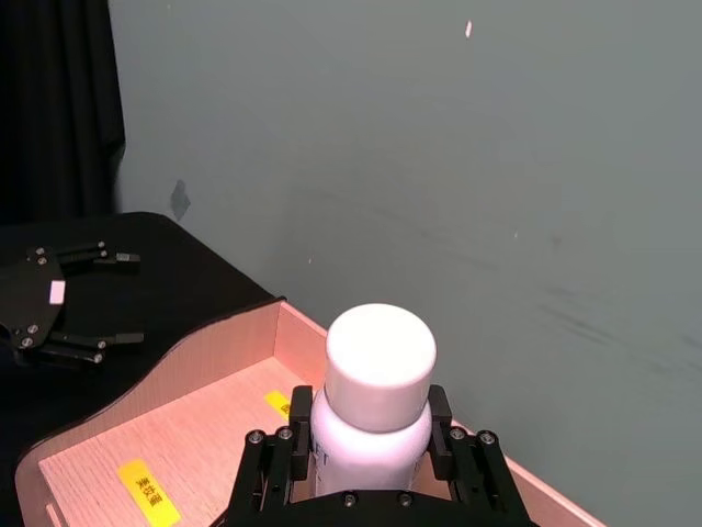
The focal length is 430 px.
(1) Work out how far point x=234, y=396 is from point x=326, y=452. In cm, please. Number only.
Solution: 20.2
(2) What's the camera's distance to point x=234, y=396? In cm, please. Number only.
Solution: 31.9
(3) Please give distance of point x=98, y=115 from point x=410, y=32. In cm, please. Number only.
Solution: 69.6
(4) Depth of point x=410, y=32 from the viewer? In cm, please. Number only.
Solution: 40.1
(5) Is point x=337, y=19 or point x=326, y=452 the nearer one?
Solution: point x=326, y=452
